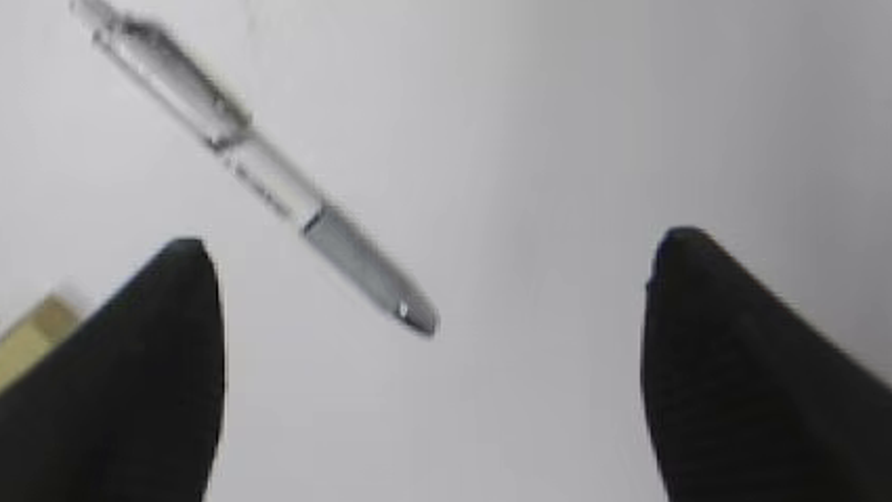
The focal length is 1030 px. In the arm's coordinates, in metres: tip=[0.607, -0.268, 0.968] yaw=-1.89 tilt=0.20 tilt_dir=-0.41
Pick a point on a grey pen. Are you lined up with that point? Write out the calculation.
Grey pen: at (145, 51)
Going straight down, the gripper lands at: (418, 45)
Error right in the picture ≈ -0.076 m
Error up in the picture ≈ 0.000 m
Picture right, in the arm's axes = (cos(yaw), sin(yaw)) = (cos(-1.89), sin(-1.89)) = (-0.314, -0.949)
Picture up, in the arm's axes = (-sin(yaw), cos(yaw)) = (0.949, -0.314)
Move = error right × picture right + error up × picture up = -0.076 × (-0.314, -0.949) + 0.000 × (0.949, -0.314) = (0.024, 0.072) m
Goal = tip + move = (0.607, -0.268) + (0.024, 0.072) = (0.631, -0.196) m
Distance to move = √(0.024² + 0.072²) = 0.076 m
Lined up (within 0.02 m)? 0.076 ≥ 0.02, so no
